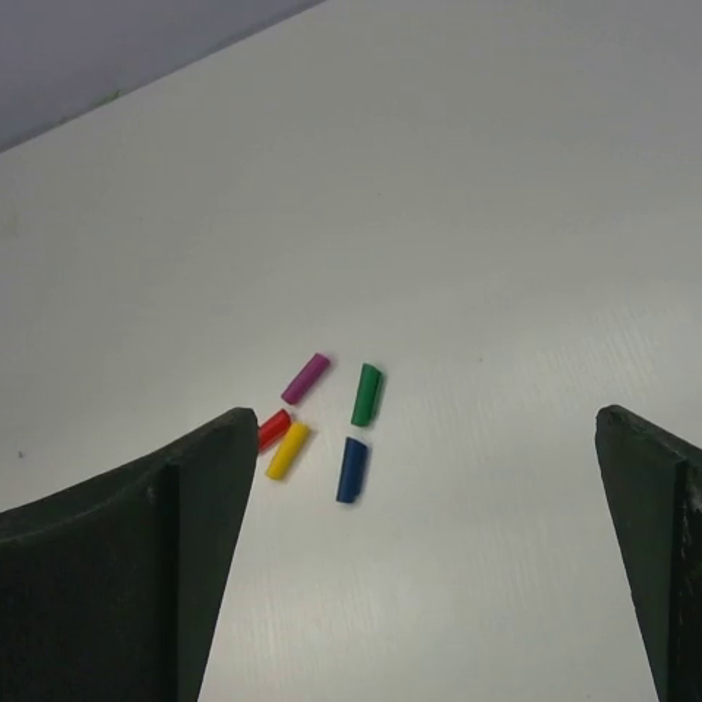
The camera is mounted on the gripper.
* **distance, fingertips to the purple cap:** 26.2 cm.
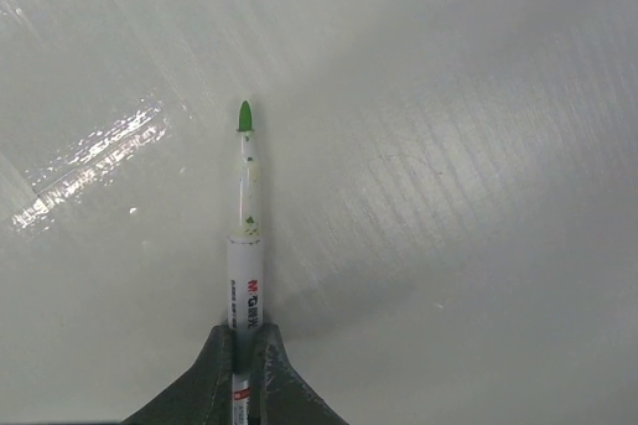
* **distance, fingertips to the pen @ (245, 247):** 3.0 cm.
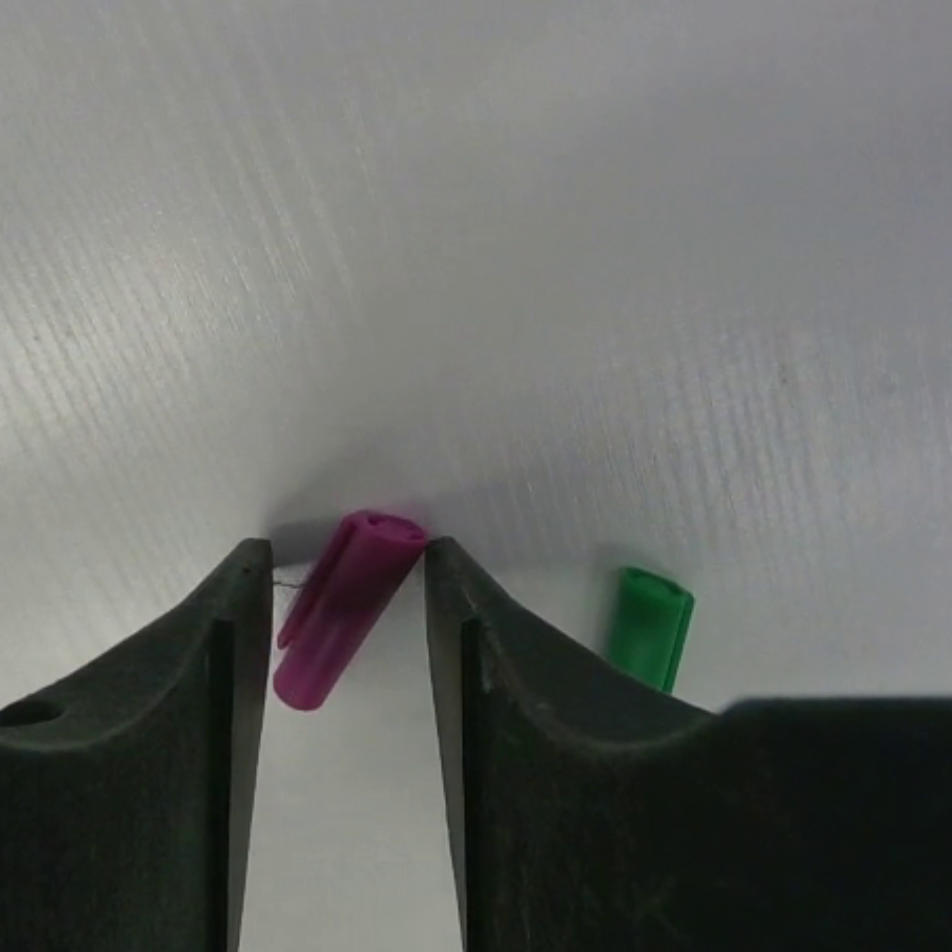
* **distance, fingertips to the magenta cap @ (375, 547):** 0.9 cm.
